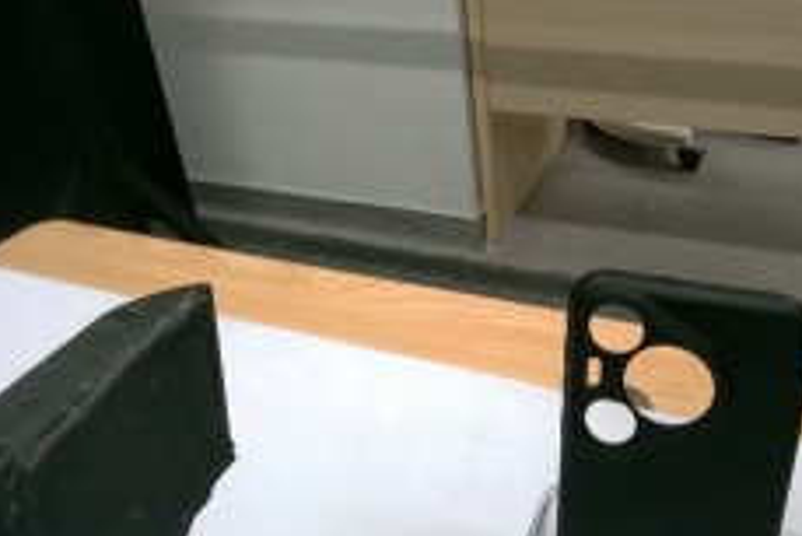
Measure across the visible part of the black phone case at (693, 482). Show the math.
Real size ≈ 7.3 cm
Opposite edges: (563, 464), (785, 495)
Size in pixels = √((785 − 563)² + (495 − 464)²) = 224 px
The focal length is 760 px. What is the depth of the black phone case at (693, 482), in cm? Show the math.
Distance = focal length × real size / size in pixels = 760 × 7.3 / 224 = 24.8 cm
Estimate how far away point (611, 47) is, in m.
1.400
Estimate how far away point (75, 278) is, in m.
0.601
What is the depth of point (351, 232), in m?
1.815
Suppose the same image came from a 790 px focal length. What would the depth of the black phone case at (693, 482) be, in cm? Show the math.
Distance = focal length × real size / size in pixels = 790 × 7.3 / 224 = 25.7 cm
